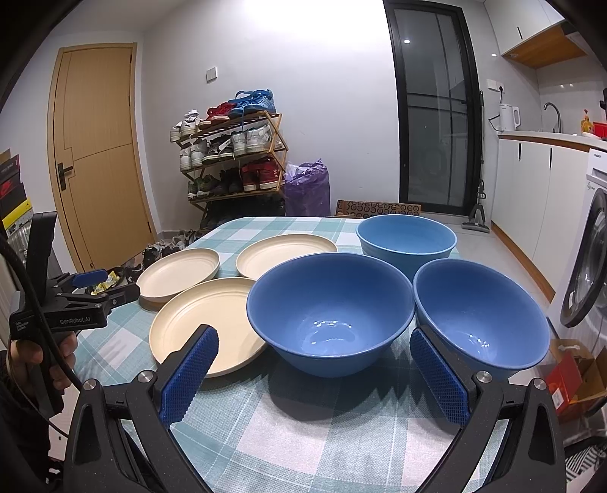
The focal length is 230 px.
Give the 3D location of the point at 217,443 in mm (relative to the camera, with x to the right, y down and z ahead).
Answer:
(-90, 169, 154)

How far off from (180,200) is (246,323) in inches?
75.15

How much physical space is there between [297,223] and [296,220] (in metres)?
0.027

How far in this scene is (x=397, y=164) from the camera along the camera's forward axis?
116.6 cm

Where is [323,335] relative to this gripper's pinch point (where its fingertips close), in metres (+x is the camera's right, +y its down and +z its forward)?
(0.009, 0.050, 0.138)

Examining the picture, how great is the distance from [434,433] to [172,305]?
15.18 inches

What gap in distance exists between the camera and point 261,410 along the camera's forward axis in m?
0.191

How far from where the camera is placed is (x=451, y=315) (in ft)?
0.793

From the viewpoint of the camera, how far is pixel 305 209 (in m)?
1.109

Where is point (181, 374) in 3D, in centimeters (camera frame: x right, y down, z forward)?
(-5.0, 4.2, 6.9)

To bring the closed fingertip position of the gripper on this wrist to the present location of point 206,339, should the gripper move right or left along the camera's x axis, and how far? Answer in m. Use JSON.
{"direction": "left", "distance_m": 0.050}

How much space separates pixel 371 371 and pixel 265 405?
0.382ft

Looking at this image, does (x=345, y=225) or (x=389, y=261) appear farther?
(x=345, y=225)

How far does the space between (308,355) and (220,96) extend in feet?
5.652

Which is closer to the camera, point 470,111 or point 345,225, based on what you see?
point 345,225

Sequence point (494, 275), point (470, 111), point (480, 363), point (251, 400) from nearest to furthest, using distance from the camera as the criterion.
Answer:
point (480, 363) → point (251, 400) → point (494, 275) → point (470, 111)

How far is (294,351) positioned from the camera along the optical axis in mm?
155

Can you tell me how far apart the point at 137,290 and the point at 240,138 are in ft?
3.612

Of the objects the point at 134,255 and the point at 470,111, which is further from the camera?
the point at 134,255

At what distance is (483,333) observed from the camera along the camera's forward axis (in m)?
0.220

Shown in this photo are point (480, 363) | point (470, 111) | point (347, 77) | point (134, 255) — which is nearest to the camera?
point (480, 363)

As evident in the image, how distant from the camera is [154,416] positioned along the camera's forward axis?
0.045 metres

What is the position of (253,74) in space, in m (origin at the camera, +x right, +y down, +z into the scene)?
(-0.387, -1.187, 1.079)

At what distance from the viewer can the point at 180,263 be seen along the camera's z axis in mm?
475

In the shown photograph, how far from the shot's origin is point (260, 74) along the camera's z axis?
106.8 centimetres

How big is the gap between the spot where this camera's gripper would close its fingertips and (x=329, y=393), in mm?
123

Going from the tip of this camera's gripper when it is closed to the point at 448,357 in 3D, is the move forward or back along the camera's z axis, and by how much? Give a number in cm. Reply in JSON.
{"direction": "back", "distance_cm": 5.5}
